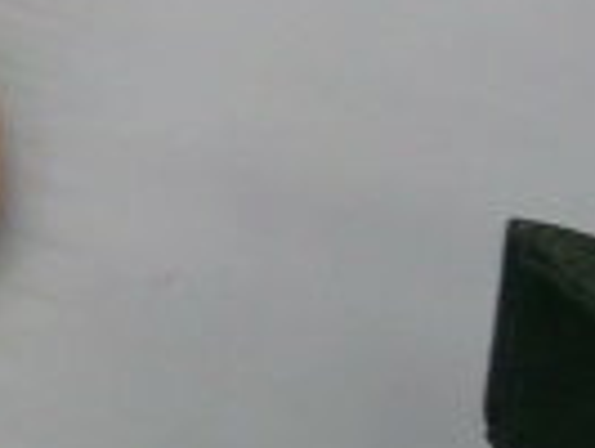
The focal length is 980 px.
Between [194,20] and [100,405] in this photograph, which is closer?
[100,405]

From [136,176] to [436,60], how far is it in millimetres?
82

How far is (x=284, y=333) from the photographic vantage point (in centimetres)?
19.0

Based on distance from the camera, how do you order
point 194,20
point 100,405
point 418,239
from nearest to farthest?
point 100,405
point 418,239
point 194,20

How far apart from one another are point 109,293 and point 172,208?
0.085 feet

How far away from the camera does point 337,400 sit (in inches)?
7.15

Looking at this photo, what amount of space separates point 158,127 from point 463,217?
7.1cm

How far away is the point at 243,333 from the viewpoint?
0.19 meters

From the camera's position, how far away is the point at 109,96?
230mm

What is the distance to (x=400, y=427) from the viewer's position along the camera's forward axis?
17.9 cm

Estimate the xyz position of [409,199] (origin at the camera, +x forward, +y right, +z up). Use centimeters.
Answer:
(21.5, 2.3, 0.5)

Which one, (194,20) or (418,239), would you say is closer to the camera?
(418,239)

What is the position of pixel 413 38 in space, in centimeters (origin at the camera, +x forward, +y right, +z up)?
(25.2, 2.8, 4.7)

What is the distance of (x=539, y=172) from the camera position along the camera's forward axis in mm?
224

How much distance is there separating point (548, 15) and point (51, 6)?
5.05 inches

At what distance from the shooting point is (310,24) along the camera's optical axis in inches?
9.96

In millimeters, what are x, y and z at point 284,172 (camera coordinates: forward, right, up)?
(218, -4, 11)

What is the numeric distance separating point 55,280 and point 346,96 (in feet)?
0.28

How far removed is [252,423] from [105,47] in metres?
0.11

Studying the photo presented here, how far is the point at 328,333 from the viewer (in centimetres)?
19.1

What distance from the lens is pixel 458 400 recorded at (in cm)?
18.4

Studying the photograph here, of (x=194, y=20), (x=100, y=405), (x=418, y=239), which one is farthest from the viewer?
(x=194, y=20)

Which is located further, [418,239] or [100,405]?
[418,239]
